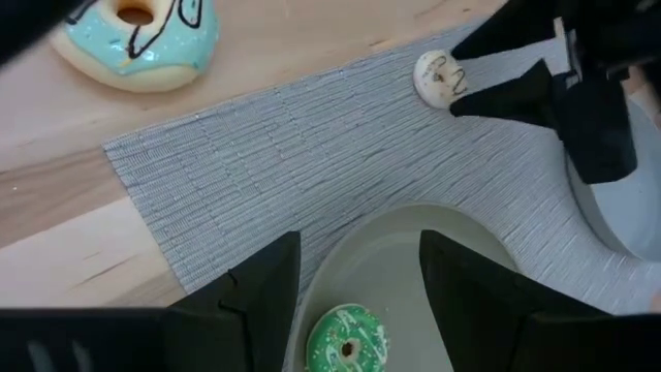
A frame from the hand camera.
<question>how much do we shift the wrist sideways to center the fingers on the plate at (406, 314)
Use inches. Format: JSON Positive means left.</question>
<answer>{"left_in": -1.5}</answer>
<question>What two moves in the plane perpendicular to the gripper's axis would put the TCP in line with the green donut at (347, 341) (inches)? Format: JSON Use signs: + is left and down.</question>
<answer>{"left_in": 0.1, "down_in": 3.5}</answer>
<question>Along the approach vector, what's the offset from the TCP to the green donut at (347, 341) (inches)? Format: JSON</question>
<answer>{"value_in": 2.0}</answer>
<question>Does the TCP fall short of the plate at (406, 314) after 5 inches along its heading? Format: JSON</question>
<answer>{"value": false}</answer>
